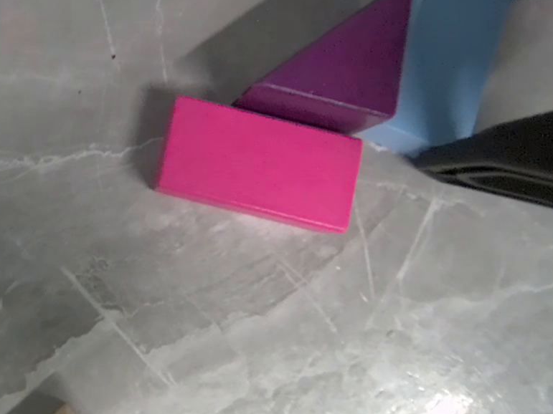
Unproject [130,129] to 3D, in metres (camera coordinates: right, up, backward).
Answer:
(-0.049, 0.025, -0.161)

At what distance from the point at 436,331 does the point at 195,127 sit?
10.5 centimetres

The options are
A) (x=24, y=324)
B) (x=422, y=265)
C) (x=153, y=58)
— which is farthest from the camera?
(x=422, y=265)

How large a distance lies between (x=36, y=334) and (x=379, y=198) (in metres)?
0.126

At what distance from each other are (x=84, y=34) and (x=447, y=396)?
0.169 m

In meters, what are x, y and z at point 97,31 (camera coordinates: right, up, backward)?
(-0.061, 0.058, -0.160)

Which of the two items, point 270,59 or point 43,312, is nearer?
point 43,312

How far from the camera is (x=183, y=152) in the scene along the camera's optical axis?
0.152 metres

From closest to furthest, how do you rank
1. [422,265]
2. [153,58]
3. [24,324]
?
[24,324] → [153,58] → [422,265]

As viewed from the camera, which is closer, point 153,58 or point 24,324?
point 24,324

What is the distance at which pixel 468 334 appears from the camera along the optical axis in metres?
0.197

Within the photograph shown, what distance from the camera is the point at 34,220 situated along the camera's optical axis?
147 mm

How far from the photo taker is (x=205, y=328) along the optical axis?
0.165 metres

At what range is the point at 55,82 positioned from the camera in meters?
0.153

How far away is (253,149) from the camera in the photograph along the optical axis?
0.159 m

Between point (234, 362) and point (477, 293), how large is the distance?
3.39 inches

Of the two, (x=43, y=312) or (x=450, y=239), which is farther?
(x=450, y=239)

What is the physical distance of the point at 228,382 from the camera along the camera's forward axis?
0.166 meters

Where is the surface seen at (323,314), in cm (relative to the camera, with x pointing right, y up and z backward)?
(1.3, -3.4, -18.0)

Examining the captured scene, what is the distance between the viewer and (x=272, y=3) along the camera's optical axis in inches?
7.21

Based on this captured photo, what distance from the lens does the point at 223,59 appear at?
175 mm

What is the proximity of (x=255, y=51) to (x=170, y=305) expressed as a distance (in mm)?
89

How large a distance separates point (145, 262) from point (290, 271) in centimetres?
5.0
